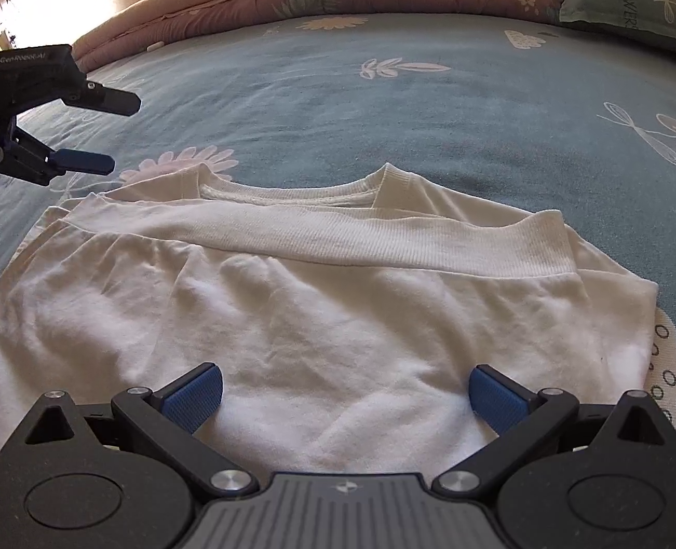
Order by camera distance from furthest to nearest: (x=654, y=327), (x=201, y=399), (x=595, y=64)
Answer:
(x=595, y=64) → (x=654, y=327) → (x=201, y=399)

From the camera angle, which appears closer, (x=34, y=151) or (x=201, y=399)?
(x=201, y=399)

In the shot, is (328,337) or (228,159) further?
(228,159)

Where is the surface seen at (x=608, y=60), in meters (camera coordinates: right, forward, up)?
(0.431, 0.435, 0.346)

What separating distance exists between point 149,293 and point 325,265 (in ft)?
0.33

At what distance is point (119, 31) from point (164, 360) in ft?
4.42

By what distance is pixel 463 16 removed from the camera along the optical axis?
646 millimetres

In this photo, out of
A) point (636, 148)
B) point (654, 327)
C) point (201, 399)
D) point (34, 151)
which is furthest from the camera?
point (636, 148)

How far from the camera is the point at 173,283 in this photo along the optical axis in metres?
0.20

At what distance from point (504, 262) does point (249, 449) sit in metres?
0.14

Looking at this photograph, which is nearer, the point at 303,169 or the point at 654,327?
the point at 654,327

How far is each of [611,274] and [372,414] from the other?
0.14 metres

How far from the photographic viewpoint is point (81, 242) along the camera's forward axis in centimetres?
24.0

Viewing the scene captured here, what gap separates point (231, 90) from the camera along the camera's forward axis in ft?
1.51

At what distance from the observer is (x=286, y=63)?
508 millimetres

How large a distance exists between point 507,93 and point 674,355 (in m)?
0.31

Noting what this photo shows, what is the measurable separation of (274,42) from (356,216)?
1.853 ft

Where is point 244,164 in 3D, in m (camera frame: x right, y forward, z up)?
(-0.077, 0.306, 0.091)

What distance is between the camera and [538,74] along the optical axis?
0.38 meters

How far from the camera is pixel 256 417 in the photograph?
5.54 inches

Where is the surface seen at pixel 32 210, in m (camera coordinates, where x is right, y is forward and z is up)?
(-0.348, 0.336, 0.074)

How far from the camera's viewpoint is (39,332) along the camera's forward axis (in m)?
0.19

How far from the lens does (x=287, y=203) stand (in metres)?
0.25
